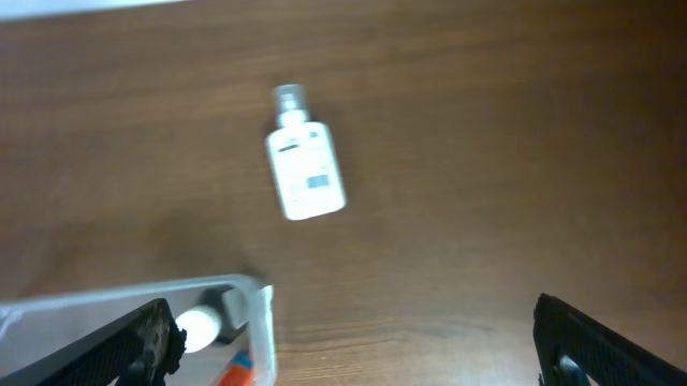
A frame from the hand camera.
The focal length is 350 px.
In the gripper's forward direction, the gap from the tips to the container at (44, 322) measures 20.4 cm.
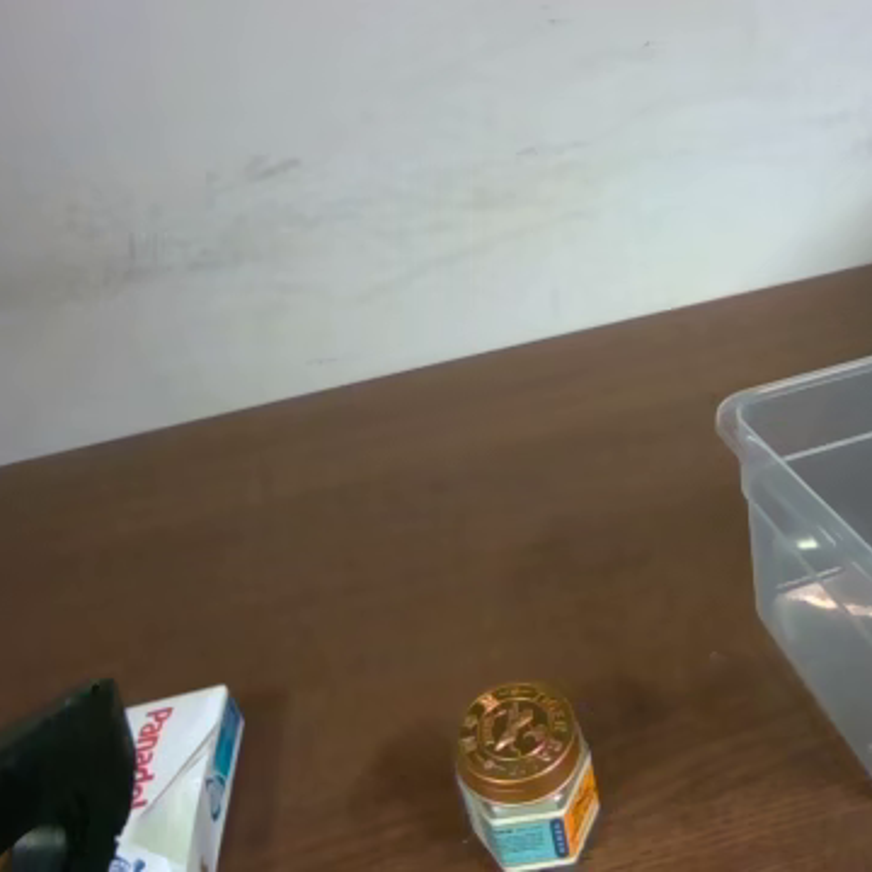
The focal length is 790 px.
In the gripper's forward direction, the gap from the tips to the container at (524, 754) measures 9.9 cm.
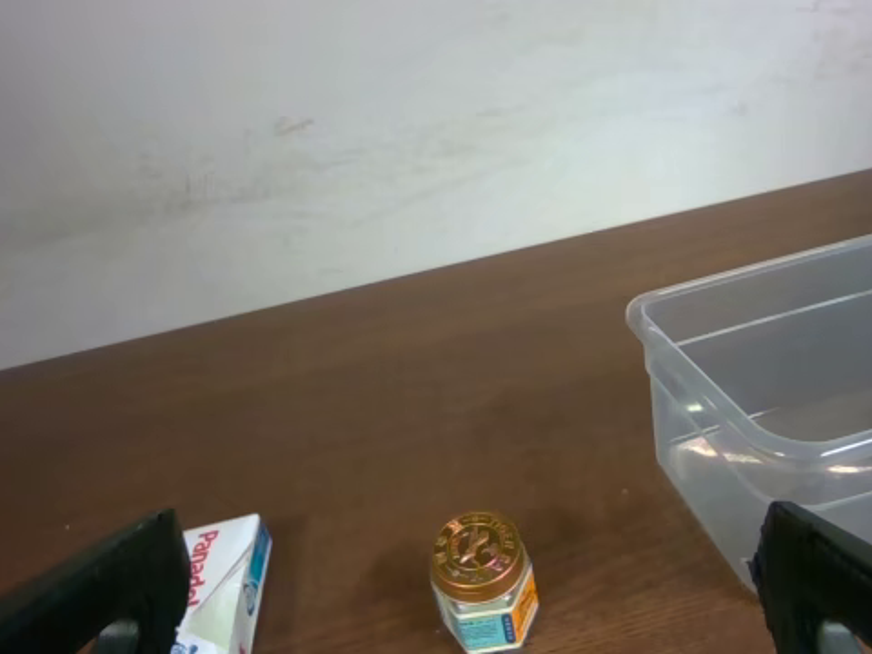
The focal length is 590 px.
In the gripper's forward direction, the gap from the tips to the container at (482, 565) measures 9.9 cm.
